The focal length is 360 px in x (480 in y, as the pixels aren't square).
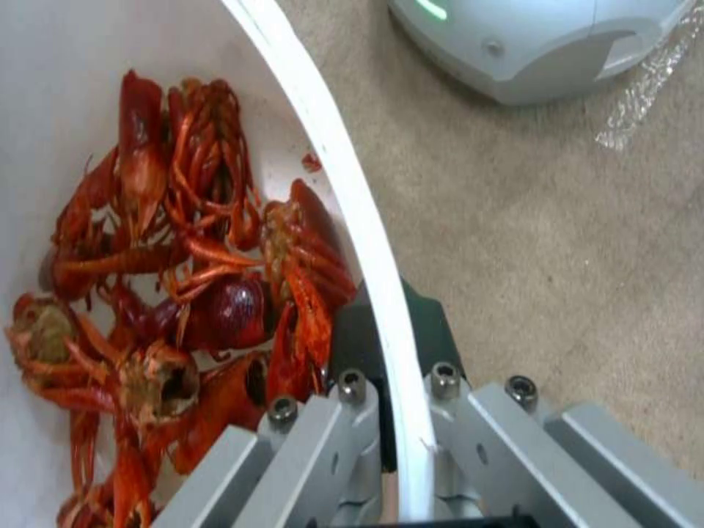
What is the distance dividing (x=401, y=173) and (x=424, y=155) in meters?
0.053

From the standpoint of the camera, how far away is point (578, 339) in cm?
66.7

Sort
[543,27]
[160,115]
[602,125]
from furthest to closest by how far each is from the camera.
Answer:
[602,125]
[543,27]
[160,115]

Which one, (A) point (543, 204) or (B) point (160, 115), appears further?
(A) point (543, 204)

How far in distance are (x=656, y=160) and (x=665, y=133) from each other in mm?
35

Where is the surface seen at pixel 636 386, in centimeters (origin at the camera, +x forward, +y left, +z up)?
(64.9, -51.3, -16.1)

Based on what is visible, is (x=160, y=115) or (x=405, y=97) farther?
(x=405, y=97)

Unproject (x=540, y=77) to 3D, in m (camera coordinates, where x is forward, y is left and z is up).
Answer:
(0.546, -0.285, 0.217)

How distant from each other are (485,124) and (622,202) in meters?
0.257

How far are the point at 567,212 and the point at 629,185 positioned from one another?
4.01 inches

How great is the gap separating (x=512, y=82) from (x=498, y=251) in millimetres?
237

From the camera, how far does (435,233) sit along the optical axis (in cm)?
72.2

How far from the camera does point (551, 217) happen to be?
66.0cm

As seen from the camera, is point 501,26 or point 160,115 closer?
point 160,115

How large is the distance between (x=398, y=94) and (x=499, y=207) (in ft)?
0.861

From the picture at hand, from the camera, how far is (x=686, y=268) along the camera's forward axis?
0.611 metres

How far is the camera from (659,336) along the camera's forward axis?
2.057 ft

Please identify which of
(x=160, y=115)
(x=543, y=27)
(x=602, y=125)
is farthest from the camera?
(x=602, y=125)

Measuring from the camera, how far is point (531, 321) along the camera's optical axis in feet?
2.254

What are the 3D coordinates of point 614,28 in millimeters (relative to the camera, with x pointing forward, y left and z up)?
(461, -337, 231)

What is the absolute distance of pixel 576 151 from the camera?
2.108ft

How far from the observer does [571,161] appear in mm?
645

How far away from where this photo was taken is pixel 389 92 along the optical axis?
73.7 cm
